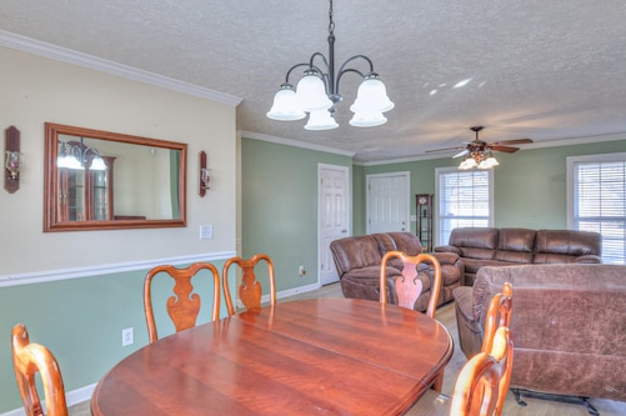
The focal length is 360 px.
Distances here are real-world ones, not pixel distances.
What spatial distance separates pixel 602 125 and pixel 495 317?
4.84 m

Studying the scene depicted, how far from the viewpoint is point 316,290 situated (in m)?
5.84

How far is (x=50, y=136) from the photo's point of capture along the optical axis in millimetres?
2279

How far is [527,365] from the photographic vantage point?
2323 mm

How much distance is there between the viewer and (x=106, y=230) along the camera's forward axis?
2570mm

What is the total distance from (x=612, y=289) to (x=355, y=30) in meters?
2.09

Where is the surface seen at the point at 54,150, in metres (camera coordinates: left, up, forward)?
(1.71, 0.38, 2.29)

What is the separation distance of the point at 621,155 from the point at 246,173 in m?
5.28

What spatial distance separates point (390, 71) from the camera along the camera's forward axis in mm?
2830

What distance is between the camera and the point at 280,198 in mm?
5334

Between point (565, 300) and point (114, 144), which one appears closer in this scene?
point (565, 300)

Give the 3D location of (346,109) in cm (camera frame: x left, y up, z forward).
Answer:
(-35, 105, 385)

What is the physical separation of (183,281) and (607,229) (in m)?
6.13

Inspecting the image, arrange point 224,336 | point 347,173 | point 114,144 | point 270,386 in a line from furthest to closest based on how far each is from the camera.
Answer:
point 347,173 > point 114,144 > point 224,336 > point 270,386

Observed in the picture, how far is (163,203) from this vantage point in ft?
9.48

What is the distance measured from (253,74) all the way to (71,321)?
222cm

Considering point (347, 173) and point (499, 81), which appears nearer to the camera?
point (499, 81)

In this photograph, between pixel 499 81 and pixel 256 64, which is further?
pixel 499 81

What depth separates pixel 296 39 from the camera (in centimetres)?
226

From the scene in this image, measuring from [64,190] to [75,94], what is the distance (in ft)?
2.21

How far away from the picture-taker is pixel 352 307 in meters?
2.07

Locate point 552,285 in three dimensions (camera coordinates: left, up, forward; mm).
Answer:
(-1391, -453, 2169)

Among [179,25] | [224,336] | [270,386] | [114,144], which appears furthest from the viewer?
[114,144]
